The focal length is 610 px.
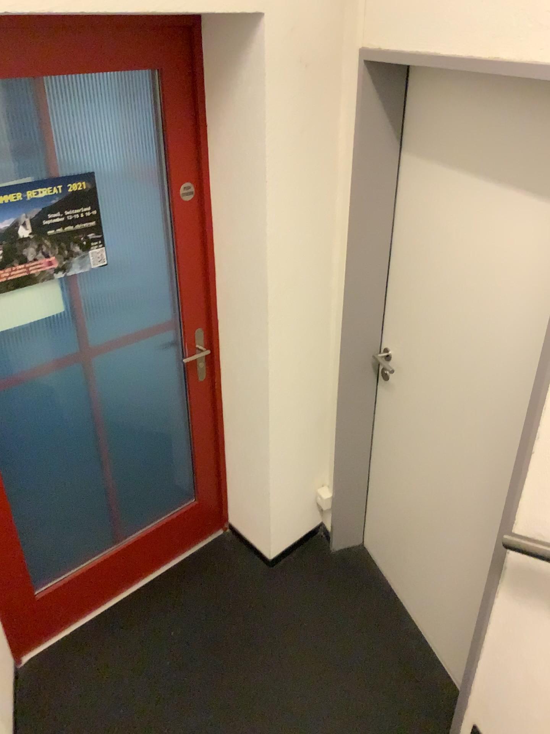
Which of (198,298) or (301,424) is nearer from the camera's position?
(198,298)

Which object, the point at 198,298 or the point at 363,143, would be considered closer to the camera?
the point at 363,143

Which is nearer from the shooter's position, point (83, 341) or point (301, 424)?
point (83, 341)

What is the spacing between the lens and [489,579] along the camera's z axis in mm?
1578

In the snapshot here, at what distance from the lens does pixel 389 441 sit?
2.37m

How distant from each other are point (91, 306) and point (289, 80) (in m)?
0.94

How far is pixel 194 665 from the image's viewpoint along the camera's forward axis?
2.26m

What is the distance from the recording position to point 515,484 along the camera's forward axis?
147 cm

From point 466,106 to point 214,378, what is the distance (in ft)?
4.34

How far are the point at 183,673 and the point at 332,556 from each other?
818 mm

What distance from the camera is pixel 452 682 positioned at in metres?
2.11

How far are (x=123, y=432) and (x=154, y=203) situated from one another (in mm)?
859

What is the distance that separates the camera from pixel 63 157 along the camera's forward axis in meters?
1.79

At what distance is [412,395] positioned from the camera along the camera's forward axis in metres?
2.15

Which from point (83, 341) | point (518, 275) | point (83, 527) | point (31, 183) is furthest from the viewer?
point (83, 527)

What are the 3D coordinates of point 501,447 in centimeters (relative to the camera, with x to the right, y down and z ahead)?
(63, 25, 169)

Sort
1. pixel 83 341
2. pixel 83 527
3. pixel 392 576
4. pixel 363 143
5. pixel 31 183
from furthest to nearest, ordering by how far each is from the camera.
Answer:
pixel 392 576 → pixel 83 527 → pixel 83 341 → pixel 363 143 → pixel 31 183

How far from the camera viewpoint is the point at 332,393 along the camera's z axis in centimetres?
245

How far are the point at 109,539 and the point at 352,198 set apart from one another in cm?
165

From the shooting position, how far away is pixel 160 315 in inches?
87.7

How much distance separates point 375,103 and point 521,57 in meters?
0.68

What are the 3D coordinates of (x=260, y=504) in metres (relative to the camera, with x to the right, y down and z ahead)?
(-0.05, 0.60, 2.53)

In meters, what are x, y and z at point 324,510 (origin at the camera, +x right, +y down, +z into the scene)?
(0.23, 0.69, 2.77)
